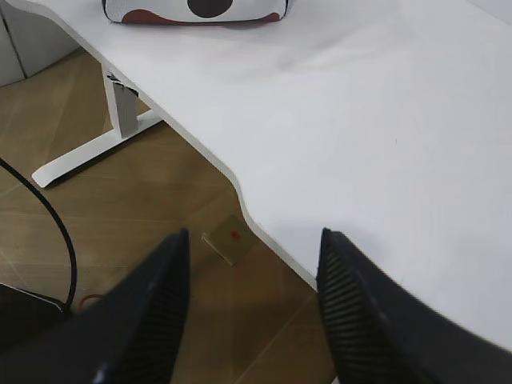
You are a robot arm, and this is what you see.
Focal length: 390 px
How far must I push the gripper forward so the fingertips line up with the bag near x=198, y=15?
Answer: 42.4 centimeters
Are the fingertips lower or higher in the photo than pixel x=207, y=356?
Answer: Higher
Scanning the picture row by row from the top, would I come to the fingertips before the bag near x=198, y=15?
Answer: No
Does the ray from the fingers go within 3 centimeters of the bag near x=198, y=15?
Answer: No
